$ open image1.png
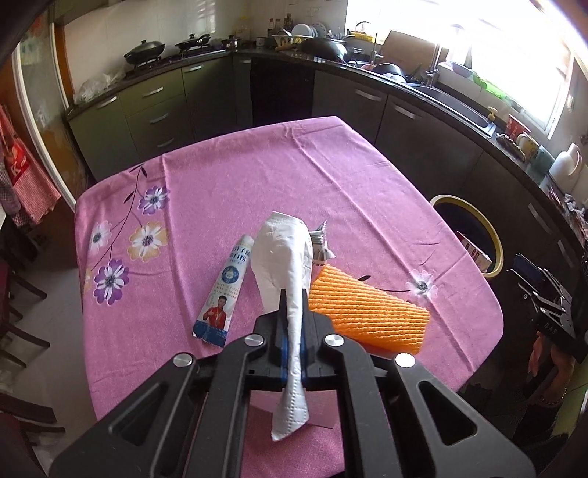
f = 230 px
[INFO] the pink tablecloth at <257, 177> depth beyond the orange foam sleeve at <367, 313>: 16 centimetres
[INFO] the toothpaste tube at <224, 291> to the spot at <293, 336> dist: 16 centimetres
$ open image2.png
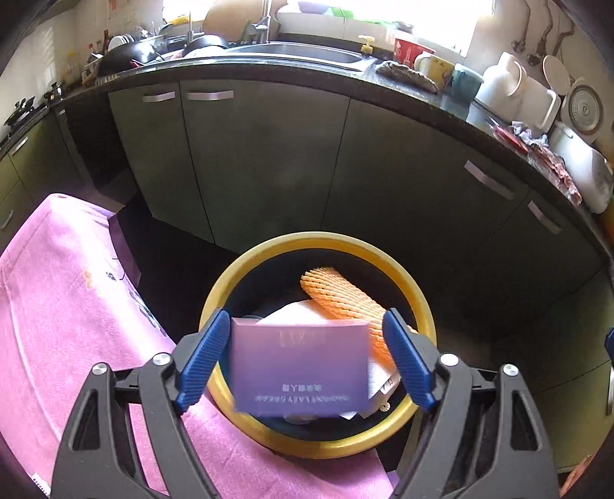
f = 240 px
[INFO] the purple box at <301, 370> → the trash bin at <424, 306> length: 18 centimetres
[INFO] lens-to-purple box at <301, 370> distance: 11 centimetres
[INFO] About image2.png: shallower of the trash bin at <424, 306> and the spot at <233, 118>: The trash bin at <424, 306>
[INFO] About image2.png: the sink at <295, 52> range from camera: 58 centimetres
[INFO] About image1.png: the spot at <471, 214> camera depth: 45 centimetres
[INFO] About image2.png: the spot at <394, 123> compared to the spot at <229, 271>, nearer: The spot at <229, 271>
